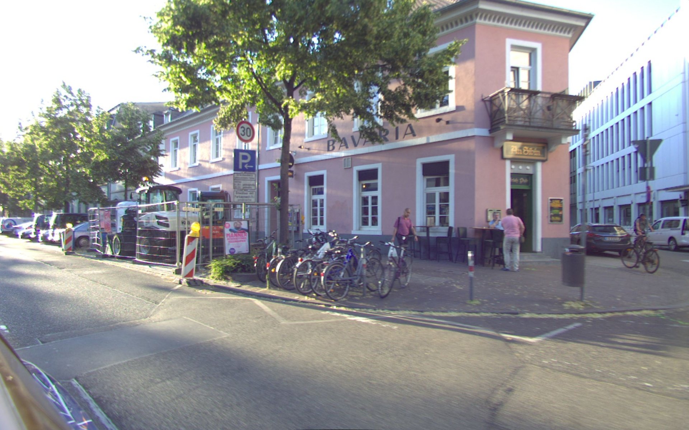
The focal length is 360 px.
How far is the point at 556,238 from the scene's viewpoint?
12488mm

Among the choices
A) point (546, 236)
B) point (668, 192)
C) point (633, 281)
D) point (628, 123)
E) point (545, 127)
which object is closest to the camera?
point (633, 281)

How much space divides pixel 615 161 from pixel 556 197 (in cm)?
3073

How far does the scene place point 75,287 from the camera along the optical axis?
8.08 m

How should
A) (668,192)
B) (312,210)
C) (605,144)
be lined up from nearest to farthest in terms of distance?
(312,210)
(668,192)
(605,144)

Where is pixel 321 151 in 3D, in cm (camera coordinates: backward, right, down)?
(-1641, -82, -276)

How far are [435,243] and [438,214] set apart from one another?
1030 mm

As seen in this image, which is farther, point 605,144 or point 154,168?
point 605,144

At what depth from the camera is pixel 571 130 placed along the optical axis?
1170 centimetres

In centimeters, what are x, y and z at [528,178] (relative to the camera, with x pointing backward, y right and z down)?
(-1257, 665, -119)

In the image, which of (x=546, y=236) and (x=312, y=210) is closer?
(x=546, y=236)

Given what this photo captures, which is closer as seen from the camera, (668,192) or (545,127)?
(545,127)

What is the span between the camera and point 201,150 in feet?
78.3

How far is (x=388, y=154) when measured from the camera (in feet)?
45.6

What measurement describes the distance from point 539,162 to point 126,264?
1486 centimetres

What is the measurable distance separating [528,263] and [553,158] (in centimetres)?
384

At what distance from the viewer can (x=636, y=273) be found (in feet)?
35.3

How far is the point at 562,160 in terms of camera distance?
12.6 metres

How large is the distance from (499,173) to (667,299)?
5.71 metres

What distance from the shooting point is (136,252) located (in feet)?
50.2

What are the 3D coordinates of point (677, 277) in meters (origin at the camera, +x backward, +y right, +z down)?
(-10.26, 9.69, 1.76)

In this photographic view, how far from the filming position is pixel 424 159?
12.9m

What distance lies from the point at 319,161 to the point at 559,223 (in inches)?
388
